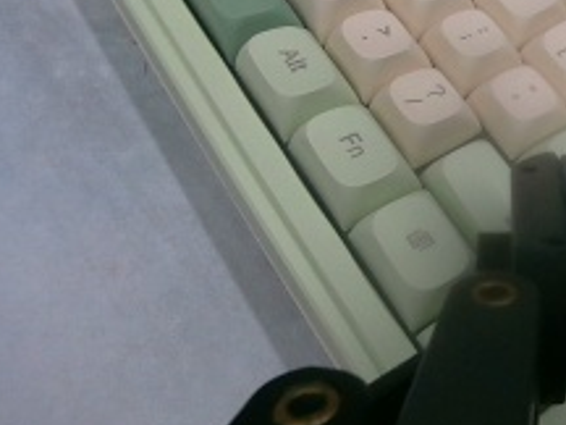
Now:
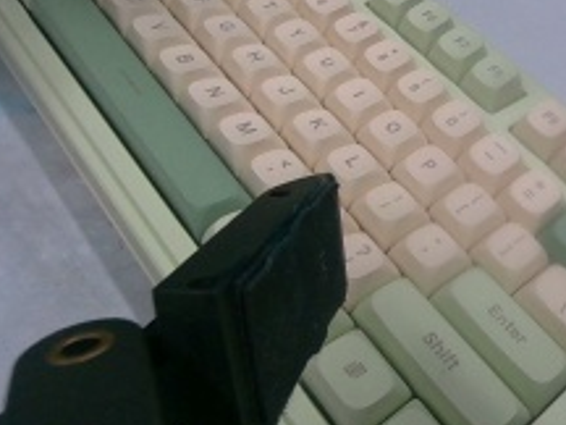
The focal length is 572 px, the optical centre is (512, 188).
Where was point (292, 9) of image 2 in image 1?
out of view
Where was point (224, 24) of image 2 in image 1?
out of view
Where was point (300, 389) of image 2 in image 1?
[350, 257]
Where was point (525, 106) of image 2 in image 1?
out of view
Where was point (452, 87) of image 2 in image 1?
out of view
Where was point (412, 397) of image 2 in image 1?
hidden
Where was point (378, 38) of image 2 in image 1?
out of view
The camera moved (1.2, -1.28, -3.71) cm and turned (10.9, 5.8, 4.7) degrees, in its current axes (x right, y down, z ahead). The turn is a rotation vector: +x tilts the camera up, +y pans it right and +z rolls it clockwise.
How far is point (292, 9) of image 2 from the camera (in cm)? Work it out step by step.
Match in image 1: out of view, so can't triangulate
Estimated depth ~ 21.5 cm
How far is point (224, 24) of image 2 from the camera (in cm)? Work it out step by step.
Match in image 1: out of view, so can't triangulate
Estimated depth ~ 20.1 cm
